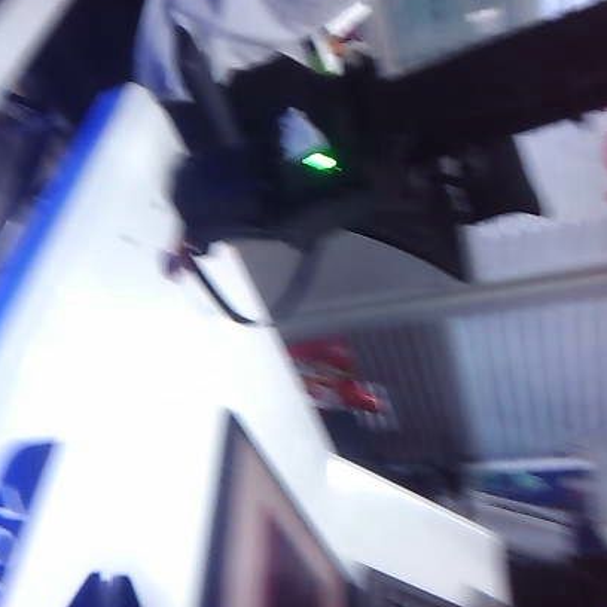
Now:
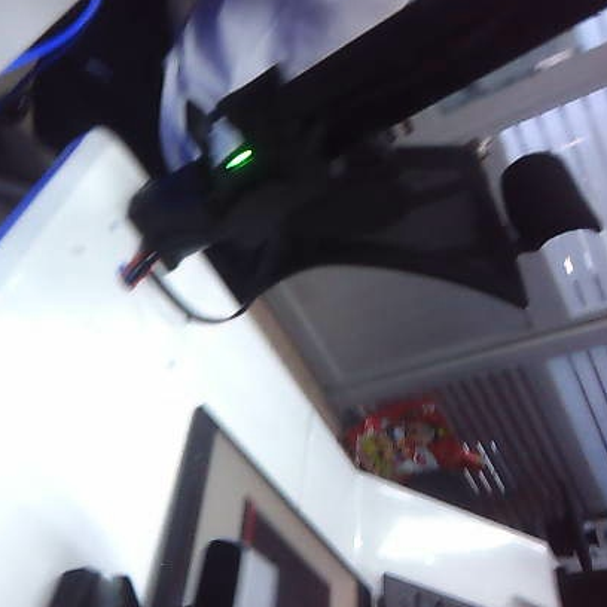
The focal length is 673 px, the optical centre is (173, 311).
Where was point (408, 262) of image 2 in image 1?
[364, 225]
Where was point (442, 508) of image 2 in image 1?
[408, 492]
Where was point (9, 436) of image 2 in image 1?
[76, 472]
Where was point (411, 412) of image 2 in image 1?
[319, 354]
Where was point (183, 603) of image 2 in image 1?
out of view
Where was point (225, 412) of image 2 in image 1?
[244, 410]
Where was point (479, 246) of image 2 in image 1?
[430, 214]
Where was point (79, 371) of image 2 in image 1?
[133, 383]
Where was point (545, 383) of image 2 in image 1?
[444, 337]
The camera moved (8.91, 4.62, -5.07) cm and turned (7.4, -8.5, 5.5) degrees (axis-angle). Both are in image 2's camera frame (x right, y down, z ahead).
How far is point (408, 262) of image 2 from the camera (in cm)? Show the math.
Same point in image 1: (364, 225)
Lens distortion: small
Without the rotation = (364, 225) rotated by (-7.4, 8.5, -5.5) degrees = (469, 287)
Disparity in x = 469 - 408 = 61 px
Pixels from centre = 469 - 173 = 296 px
Depth = (focal length * move right - pixels from centre * move ahead) / disparity = (673 * 8.91 - 296 * (-5.07)) / 61 = (5996.43 - (-1500.72)) / 61 = 7497.15 / 61 = 122.9 cm
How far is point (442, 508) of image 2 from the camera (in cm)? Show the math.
Same point in image 1: (408, 492)
Lens distortion: small
Without the rotation = (408, 492) rotated by (-7.4, 8.5, -5.5) degrees = (564, 574)
Disparity in x = 564 - 442 = 122 px
Pixels from centre = 564 - 173 = 391 px
Depth = (focal length * move right - pixels from centre * move ahead) / disparity = (673 * 8.91 - 391 * (-5.07)) / 122 = (5996.43 - (-1982.37)) / 122 = 7978.8 / 122 = 65.4 cm
